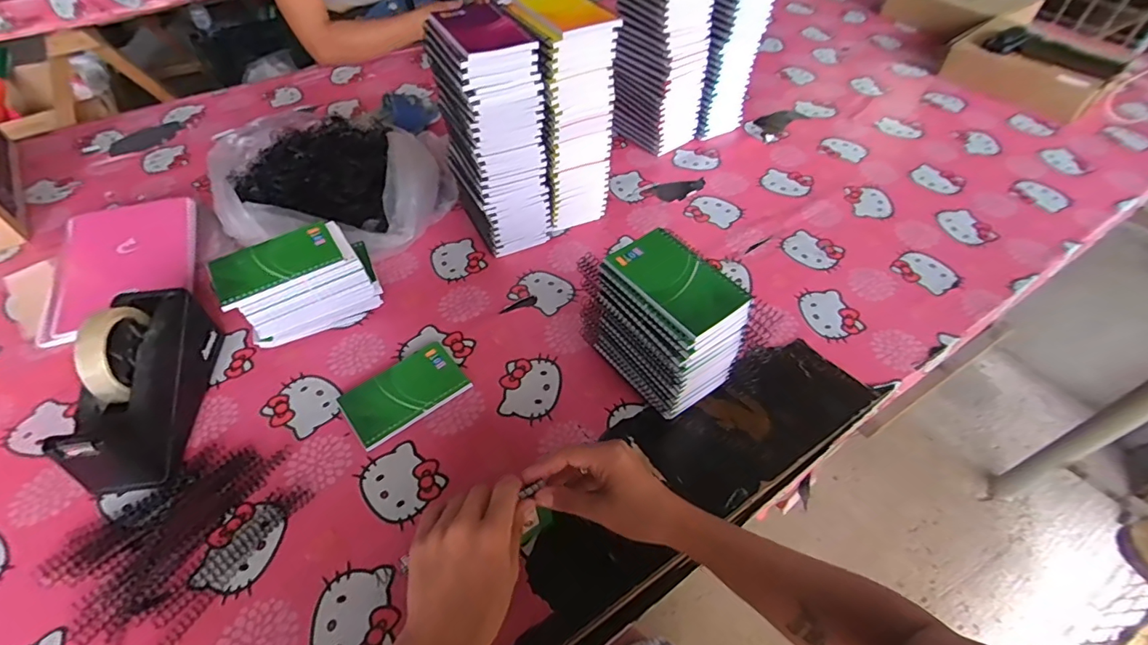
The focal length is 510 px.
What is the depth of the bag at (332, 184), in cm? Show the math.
Edge pixels: (208, 172), (457, 195)
Actual size ≈ 37.6 cm
Size in pixels = √((457 − 208)² + (195 − 172)²) = 250 px
Distance from the camera = focal length × actual size / size in pixels = 510 × 37.6 / 250 = 76.7 cm
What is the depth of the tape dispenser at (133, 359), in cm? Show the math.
Edge pixels: (168, 289), (98, 495)
Actual size ≈ 22.6 cm
Size in pixels = √((168 − 98)² + (495 − 289)²) = 218 px
Distance from the camera = focal length × actual size / size in pixels = 510 × 22.6 / 218 = 52.9 cm
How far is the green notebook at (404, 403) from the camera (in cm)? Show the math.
Edge pixels: (351, 427), (456, 362)
Actual size ≈ 14.2 cm
Size in pixels = √((456 − 351)² + (427 − 362)²) = 123 px
Distance from the camera = focal length × actual size / size in pixels = 510 × 14.2 / 123 = 58.9 cm
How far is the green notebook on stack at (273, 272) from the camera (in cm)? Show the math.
Edge pixels: (212, 288), (345, 238)
Actual size ≈ 16.0 cm
Size in pixels = √((345 − 212)² + (288 − 238)²) = 142 px
Distance from the camera = focal length × actual size / size in pixels = 510 × 16.0 / 142 = 57.5 cm
